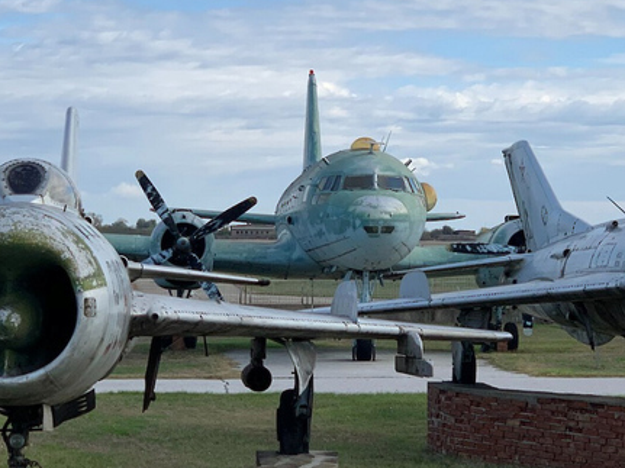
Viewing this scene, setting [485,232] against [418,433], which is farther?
[485,232]

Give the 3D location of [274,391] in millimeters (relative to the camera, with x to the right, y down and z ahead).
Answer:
(-738, 3077, 22838)

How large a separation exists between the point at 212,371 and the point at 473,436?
1166 centimetres

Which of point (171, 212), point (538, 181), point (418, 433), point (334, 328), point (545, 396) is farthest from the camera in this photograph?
point (171, 212)

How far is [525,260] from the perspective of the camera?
61.3ft

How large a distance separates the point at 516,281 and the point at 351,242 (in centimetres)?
875

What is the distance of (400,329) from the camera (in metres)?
11.5

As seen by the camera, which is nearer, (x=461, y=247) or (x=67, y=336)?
(x=67, y=336)

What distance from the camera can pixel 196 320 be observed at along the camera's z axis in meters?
8.74

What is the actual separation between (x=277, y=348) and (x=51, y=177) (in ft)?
81.2

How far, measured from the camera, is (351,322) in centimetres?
1111

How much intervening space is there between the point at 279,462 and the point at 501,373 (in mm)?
16342

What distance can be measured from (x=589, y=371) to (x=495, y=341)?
560 inches

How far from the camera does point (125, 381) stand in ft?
78.8

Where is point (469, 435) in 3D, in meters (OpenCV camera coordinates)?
(2.04, 2.63, 15.42)

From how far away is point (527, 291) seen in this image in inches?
598

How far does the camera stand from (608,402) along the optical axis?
14209 mm

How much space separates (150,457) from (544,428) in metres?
4.98

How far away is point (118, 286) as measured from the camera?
7.50 m

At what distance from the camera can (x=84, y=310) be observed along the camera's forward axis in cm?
697

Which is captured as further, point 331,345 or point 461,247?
point 331,345

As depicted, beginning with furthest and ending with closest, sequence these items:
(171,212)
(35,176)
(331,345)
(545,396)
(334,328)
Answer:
(331,345), (171,212), (545,396), (334,328), (35,176)

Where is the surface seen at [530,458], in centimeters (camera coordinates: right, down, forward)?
(271, 281, 1481)
